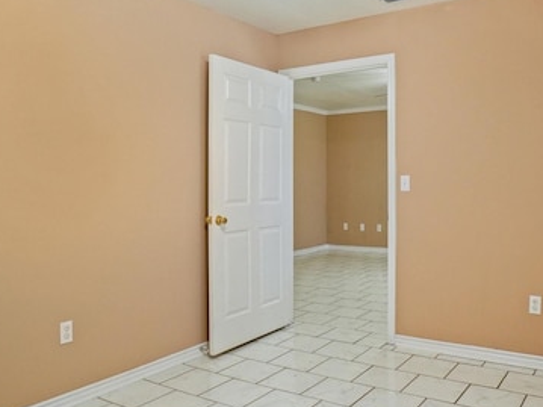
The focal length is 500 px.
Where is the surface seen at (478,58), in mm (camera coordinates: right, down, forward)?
(1374, -962, 3161)

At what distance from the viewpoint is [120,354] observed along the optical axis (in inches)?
120

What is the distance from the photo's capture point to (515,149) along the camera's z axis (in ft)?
9.99

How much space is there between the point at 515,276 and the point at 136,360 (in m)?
2.42

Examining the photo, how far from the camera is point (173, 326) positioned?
3347 millimetres

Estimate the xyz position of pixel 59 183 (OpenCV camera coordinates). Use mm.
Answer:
(-1097, -106, 2720)

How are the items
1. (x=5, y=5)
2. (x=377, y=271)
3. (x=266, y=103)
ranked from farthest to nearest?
(x=377, y=271), (x=266, y=103), (x=5, y=5)

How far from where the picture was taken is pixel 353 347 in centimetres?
357

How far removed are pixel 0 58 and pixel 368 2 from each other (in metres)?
2.24

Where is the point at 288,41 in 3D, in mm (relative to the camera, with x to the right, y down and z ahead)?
(148, -1350, 4120)

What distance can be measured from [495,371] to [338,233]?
538 centimetres

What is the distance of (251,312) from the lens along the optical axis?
372 centimetres

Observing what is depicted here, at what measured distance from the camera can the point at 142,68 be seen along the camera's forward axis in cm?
314

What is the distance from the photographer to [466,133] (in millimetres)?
3226

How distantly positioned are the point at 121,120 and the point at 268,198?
129 centimetres

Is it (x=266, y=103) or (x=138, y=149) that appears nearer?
(x=138, y=149)

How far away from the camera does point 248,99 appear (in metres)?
3.67

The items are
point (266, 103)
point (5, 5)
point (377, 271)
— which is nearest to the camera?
point (5, 5)

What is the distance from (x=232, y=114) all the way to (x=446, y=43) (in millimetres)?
1563

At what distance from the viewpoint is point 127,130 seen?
3.06m

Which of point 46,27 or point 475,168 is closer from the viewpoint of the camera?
point 46,27

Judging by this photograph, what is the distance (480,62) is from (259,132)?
1.63 meters

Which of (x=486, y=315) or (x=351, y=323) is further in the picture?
(x=351, y=323)
